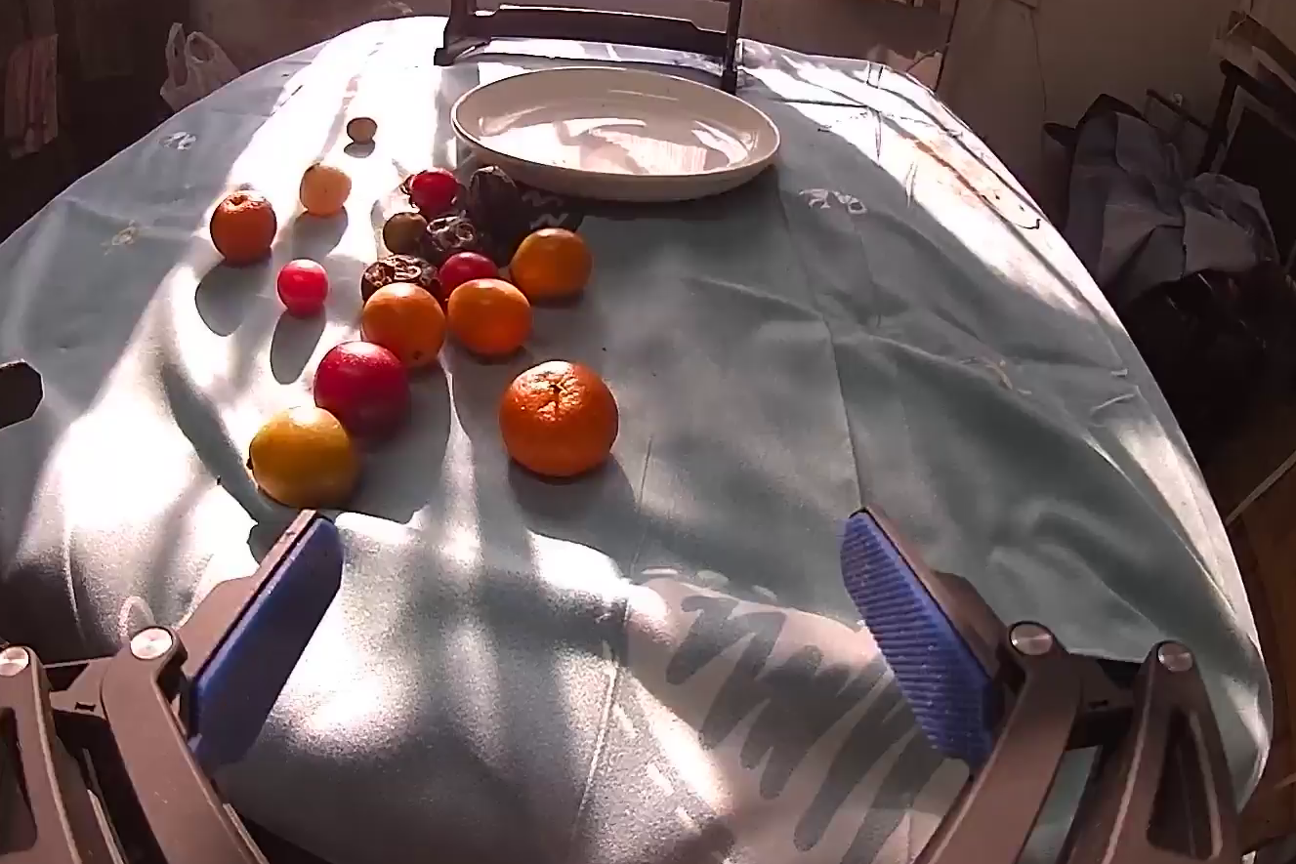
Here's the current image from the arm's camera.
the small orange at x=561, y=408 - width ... 4.4 centimetres.
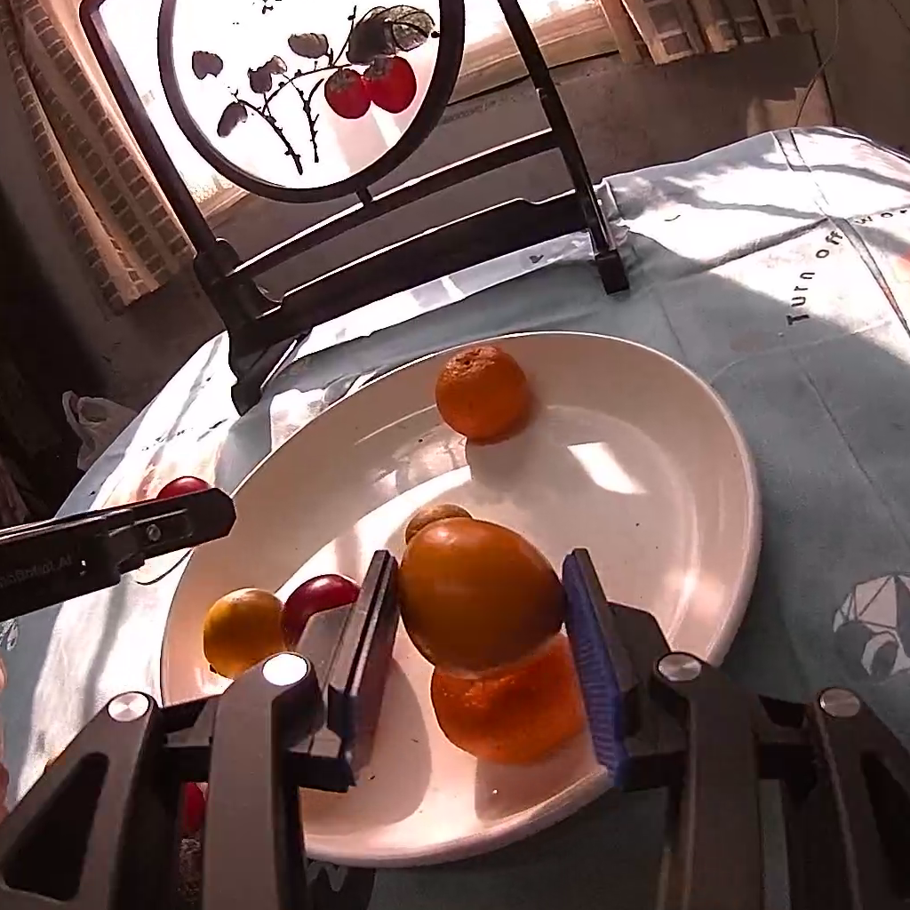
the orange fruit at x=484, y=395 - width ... 4.6 centimetres.
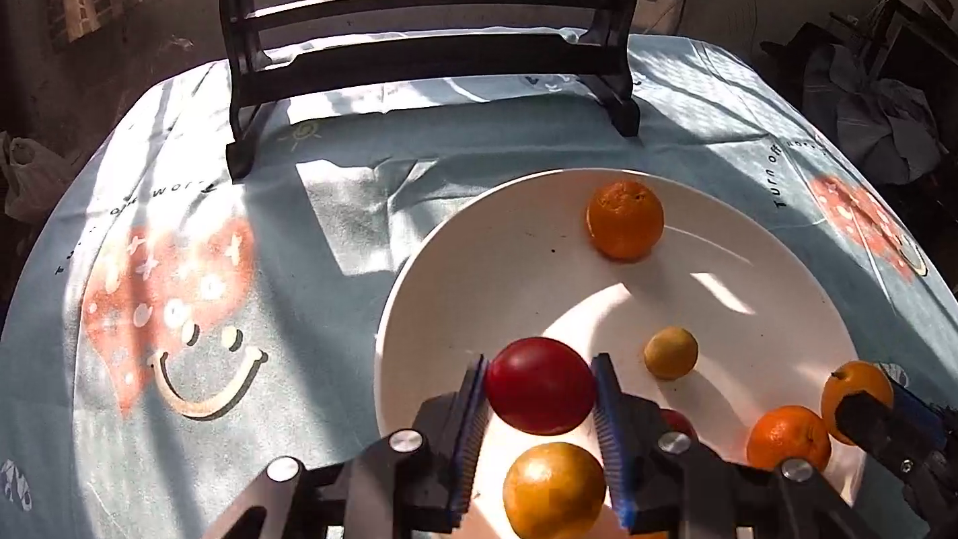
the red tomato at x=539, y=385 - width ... 2.9 centimetres.
